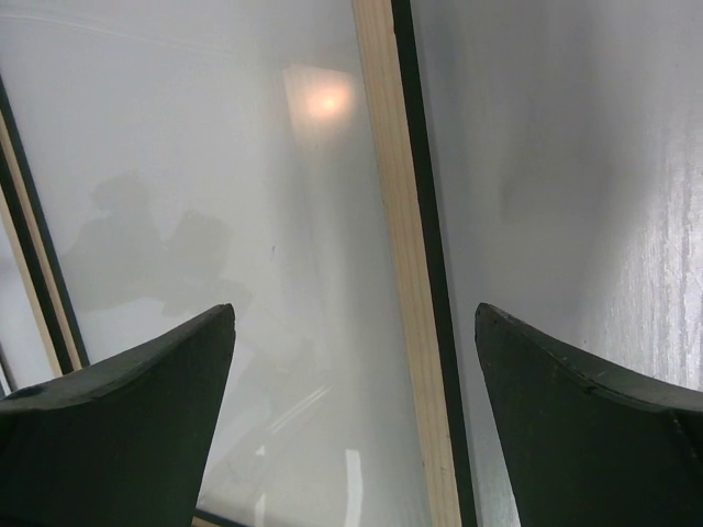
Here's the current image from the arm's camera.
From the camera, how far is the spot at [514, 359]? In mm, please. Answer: The camera is 111 mm from the spot at [514, 359].
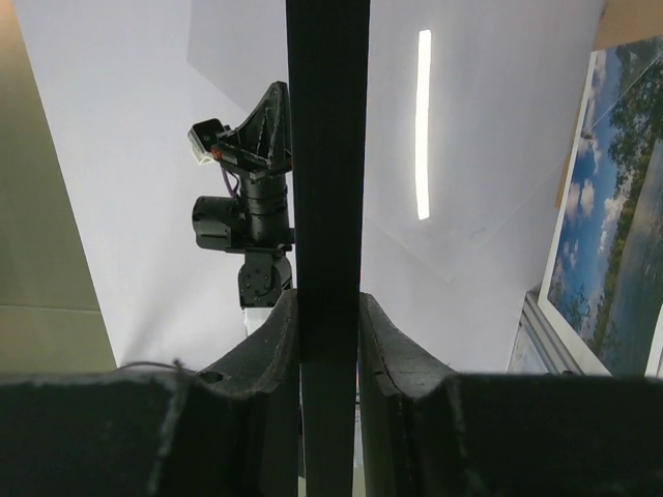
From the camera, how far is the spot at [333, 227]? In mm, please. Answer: The camera is 116 mm from the spot at [333, 227].
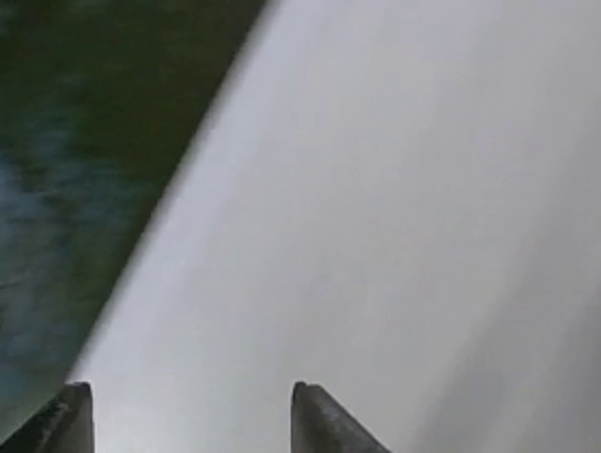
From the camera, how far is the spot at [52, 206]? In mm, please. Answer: The camera is 234 mm from the spot at [52, 206].
